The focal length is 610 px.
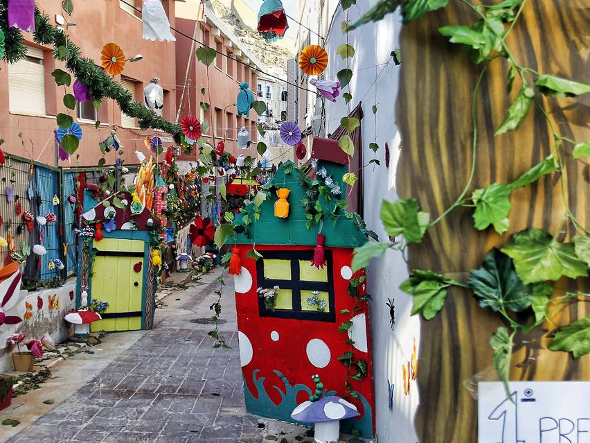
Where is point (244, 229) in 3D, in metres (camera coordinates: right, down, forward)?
(-0.49, 0.08, 5.80)

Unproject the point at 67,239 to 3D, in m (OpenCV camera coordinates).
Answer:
(-3.92, 0.31, 10.14)

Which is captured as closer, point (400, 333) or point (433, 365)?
point (433, 365)

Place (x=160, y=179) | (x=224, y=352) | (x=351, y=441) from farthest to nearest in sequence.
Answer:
(x=160, y=179) → (x=224, y=352) → (x=351, y=441)

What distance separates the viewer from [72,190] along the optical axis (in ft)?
34.5

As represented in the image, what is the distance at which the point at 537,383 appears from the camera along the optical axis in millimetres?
1414

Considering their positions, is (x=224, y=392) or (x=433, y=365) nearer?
(x=433, y=365)

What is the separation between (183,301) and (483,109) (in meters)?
13.0

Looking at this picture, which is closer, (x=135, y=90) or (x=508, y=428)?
(x=508, y=428)

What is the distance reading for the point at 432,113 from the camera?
4.64ft

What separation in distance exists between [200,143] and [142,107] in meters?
2.19

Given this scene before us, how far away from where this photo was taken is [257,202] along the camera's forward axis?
18.4ft

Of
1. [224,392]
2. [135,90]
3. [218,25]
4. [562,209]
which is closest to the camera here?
[562,209]

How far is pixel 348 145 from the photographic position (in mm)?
4523

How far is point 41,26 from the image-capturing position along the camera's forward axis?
18.2 feet

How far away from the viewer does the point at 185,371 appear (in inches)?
310

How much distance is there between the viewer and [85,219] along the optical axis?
971 centimetres

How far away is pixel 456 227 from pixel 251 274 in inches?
179

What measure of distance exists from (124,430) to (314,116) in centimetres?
631

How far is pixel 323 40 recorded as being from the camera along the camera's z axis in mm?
8417

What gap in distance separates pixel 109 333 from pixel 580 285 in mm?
9762

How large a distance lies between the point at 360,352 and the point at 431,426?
3.93m

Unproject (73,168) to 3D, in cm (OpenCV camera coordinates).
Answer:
(-398, -95, 1062)
